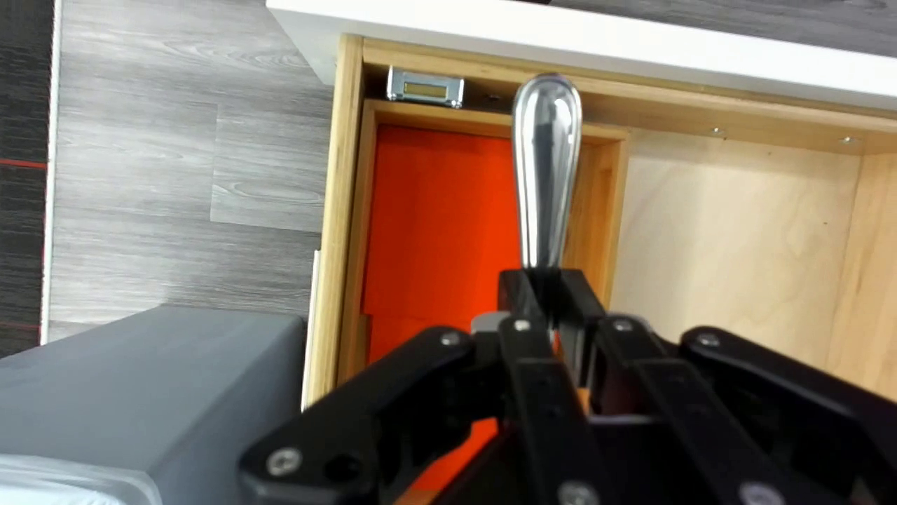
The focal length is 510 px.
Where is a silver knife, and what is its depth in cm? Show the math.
Position in the image: (546, 167)
Endpoints: (547, 75), (547, 268)
Apparent span = 268 - 75 = 193 px
Real span ≈ 6.0 cm
Distance from the camera = focal length * real span / apparent span = 510 * 6.0 / 193 = 15.9 cm
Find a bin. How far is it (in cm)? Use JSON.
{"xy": [70, 484], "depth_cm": 36.2}
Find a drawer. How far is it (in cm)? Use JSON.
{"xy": [743, 224], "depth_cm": 37.2}
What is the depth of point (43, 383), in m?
0.567
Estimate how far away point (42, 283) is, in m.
1.011
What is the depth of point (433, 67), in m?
0.264
